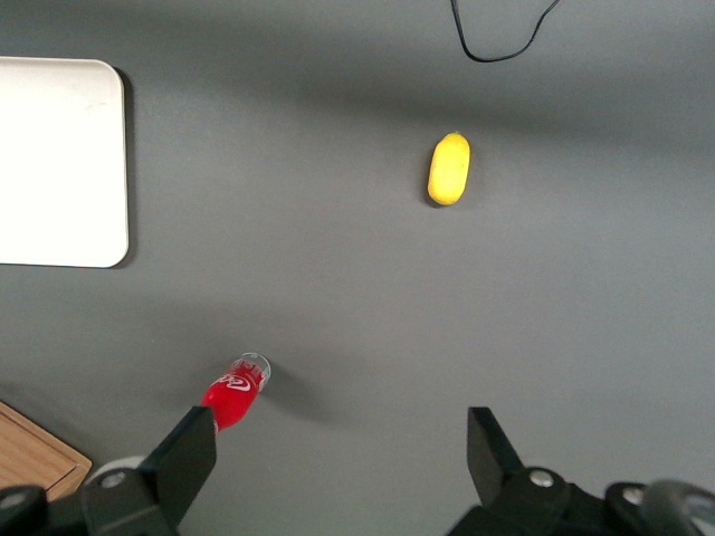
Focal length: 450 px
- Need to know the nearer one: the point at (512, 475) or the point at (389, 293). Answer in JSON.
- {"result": "point at (512, 475)"}
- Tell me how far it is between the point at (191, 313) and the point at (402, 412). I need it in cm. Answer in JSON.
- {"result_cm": 31.6}
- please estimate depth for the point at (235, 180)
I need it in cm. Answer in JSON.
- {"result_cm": 56.3}
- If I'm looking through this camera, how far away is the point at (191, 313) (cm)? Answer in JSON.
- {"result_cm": 58.9}
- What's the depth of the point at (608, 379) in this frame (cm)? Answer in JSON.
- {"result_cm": 61.5}
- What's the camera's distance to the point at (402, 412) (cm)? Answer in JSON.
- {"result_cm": 61.4}
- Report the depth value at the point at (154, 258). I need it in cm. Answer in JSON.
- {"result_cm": 57.7}
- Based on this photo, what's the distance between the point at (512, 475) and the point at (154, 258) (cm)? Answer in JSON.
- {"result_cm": 56.5}
